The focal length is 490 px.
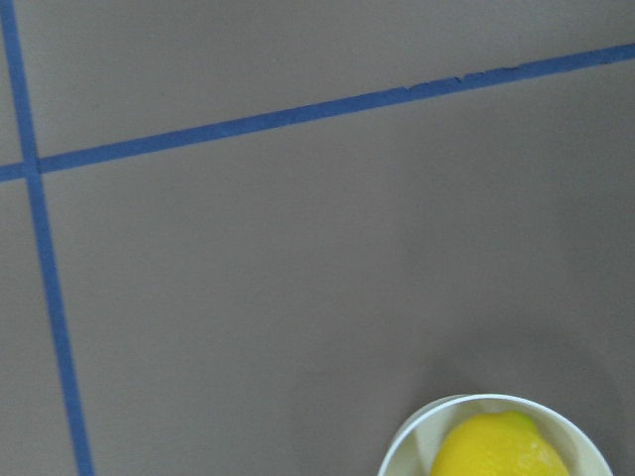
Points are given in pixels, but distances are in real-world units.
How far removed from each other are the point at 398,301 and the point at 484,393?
7.3cm

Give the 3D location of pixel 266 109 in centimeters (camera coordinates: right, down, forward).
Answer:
(-5.8, -7.9, 29.9)

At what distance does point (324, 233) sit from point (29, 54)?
8.79 inches

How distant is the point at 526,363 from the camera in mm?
282

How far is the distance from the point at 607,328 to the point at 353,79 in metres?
0.211

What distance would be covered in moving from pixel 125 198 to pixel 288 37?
0.142 m

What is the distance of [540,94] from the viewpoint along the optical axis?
0.293 meters

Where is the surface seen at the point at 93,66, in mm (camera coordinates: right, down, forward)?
(-169, -108, 305)

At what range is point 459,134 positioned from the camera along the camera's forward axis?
0.293 metres

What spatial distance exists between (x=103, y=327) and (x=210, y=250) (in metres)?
0.082

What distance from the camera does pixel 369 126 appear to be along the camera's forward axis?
0.295 m

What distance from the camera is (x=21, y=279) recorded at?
0.302 m

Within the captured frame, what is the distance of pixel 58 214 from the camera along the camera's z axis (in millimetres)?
302

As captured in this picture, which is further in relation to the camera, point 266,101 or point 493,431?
point 266,101

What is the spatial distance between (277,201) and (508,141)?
144 mm

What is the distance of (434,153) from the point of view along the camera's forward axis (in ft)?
0.960

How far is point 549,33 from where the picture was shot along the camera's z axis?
0.294 m

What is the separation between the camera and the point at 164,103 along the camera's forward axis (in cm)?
30.2

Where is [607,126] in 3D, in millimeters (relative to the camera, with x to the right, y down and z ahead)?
(149, -67, 291)

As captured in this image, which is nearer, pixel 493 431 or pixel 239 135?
pixel 493 431
